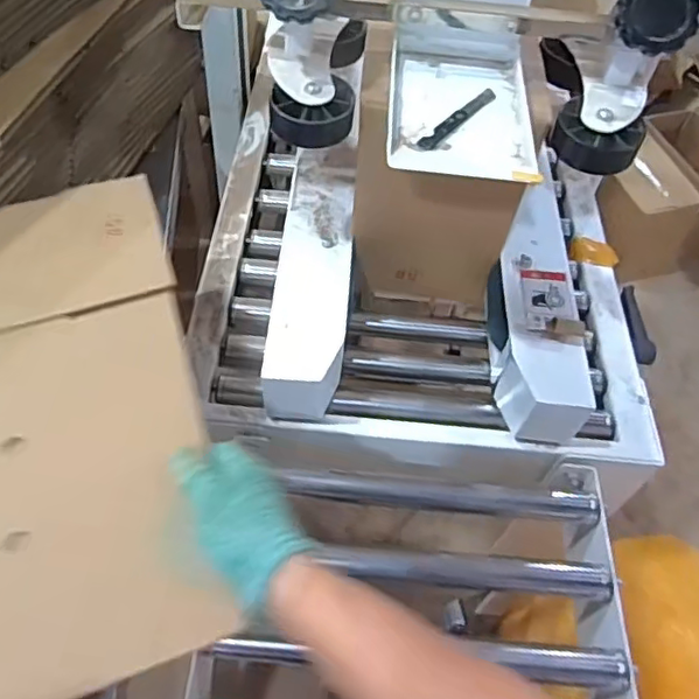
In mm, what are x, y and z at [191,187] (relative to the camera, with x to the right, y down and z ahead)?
(-363, -378, 1503)

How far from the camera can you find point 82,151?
0.82m

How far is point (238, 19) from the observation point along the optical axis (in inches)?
36.27

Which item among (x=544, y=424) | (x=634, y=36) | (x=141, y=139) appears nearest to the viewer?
(x=634, y=36)

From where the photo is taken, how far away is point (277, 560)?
0.43 metres

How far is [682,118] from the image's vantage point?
6.729 ft

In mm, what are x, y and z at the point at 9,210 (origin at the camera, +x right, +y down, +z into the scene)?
(-353, -146, 682)

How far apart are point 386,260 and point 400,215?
7.2cm

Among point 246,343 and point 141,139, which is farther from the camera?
point 141,139

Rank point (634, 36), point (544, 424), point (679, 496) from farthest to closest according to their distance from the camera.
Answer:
point (679, 496) > point (544, 424) > point (634, 36)

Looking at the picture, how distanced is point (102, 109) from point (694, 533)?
1626 millimetres

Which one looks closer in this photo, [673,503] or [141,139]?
[141,139]

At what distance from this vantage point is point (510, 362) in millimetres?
699

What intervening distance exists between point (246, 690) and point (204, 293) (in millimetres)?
854

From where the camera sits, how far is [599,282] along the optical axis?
0.89 metres

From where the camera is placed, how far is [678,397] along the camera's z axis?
185.3 cm

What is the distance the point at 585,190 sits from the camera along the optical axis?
0.98 metres

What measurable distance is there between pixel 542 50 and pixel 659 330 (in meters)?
1.47

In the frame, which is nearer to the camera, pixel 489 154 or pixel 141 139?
pixel 489 154

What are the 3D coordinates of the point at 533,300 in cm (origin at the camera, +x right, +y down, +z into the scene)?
(20.0, -5.7, 72.9)

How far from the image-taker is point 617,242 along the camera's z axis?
1.84 m

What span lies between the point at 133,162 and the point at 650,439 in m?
0.74

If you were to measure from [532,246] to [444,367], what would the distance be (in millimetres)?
172
